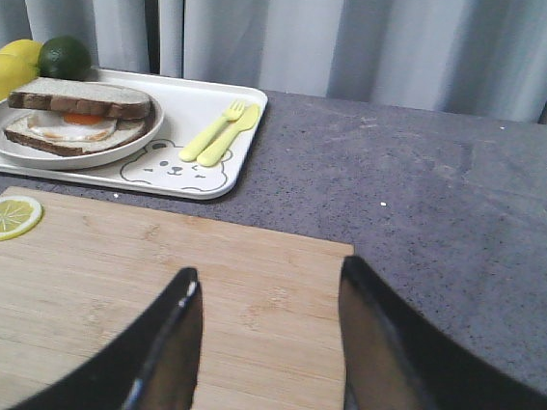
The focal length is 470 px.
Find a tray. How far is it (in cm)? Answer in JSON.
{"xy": [155, 171], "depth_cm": 51.0}
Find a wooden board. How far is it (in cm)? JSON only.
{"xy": [50, 293], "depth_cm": 34.8}
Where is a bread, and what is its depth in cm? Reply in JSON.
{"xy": [46, 94], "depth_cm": 51.0}
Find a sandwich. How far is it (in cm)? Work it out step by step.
Pixel: (73, 118)
Edge pixels: (26, 113), (150, 127)
Size in pixels = sqrt((150 - 26)^2 + (127 - 113)^2) = 125 px
Physical size: about 14.5 cm
Depth = focal length * physical size / size in pixels = 470 * 14.5 / 125 = 54.5 cm
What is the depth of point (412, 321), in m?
0.083
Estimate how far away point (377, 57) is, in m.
0.716
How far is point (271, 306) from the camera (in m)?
0.349
